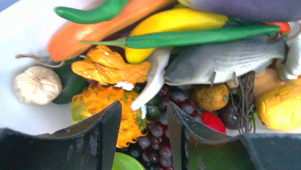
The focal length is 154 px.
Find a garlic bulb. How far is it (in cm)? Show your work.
Location: (37, 85)
Edge pixels: (26, 69), (49, 103)
Size in pixels = sqrt((49 - 26)**2 + (103 - 69)**2) = 41 px
Real size ~ 4.7 cm
Distance = focal length * real size / size in pixels = 154 * 4.7 / 41 = 17.7 cm
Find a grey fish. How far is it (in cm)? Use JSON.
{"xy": [227, 60], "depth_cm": 18.8}
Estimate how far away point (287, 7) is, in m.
0.170
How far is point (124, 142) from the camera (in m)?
0.210
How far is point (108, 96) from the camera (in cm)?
19.6
